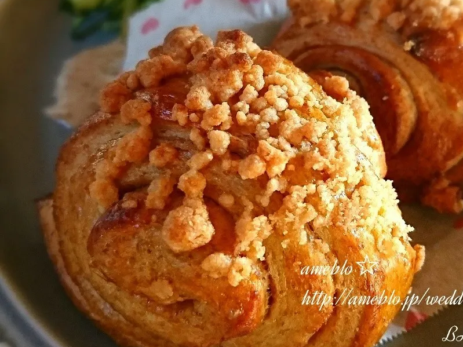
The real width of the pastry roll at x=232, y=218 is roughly 94 mm.
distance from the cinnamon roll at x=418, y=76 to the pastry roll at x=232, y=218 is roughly 79 mm
